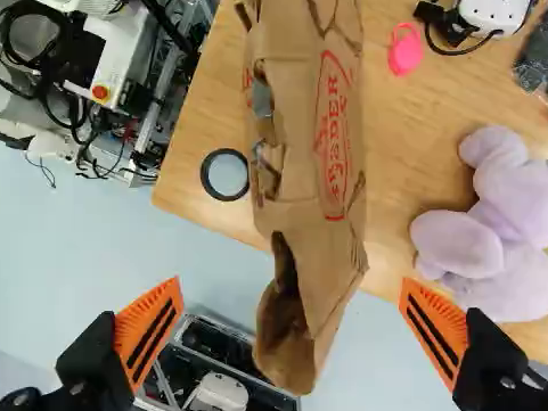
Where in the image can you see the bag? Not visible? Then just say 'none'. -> (305, 167)
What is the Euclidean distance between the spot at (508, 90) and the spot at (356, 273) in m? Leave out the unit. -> 0.467
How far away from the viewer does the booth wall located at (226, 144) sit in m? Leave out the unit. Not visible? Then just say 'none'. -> none
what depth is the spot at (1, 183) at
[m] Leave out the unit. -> 1.249
